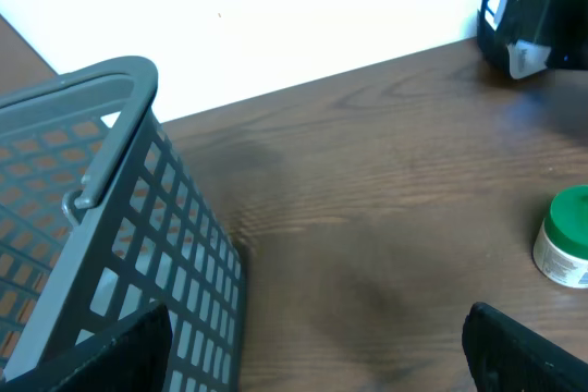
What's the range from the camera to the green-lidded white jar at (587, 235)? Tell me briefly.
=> 29cm.
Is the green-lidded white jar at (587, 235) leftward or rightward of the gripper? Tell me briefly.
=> Right, that's it.
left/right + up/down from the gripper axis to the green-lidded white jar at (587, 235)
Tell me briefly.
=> Move 23cm to the right and 9cm down.
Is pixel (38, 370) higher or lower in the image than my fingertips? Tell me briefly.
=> In the image, pixel (38, 370) appears lower than the fingertips.
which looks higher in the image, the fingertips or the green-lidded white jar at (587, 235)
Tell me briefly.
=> The green-lidded white jar at (587, 235) is higher in the image.
